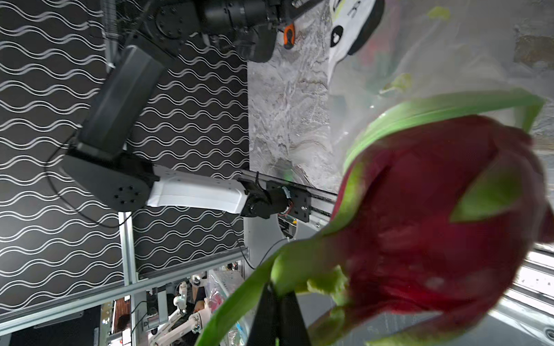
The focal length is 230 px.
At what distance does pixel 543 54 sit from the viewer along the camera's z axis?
0.23 m

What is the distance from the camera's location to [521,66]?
0.24 metres

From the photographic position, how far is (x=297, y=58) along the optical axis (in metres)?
0.56

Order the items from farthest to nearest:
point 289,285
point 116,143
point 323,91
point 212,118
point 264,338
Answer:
point 212,118
point 323,91
point 116,143
point 289,285
point 264,338

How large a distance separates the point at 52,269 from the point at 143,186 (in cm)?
48.9

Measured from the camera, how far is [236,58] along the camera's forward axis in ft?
2.73

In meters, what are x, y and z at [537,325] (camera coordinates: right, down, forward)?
(0.283, 0.154, 0.250)

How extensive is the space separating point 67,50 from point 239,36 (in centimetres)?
52.3

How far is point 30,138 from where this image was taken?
0.57 metres

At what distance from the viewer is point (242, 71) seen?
851mm

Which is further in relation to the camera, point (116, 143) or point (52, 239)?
point (52, 239)

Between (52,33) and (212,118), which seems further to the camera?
(212,118)

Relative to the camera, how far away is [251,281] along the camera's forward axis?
9.7cm

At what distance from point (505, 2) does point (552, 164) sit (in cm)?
17.1

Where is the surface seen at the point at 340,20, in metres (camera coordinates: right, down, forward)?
(0.081, -0.180, 0.285)

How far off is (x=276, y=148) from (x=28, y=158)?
2.006 ft

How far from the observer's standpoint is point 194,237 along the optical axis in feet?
2.68

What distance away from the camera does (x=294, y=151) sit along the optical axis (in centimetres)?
60.1

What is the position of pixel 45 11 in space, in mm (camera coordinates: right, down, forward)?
(-561, -366, 559)

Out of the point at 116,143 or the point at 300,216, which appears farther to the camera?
the point at 300,216

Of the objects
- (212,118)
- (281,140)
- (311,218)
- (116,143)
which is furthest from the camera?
(212,118)

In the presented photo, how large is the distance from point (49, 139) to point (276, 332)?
30.47 inches

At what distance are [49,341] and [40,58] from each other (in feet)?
2.49
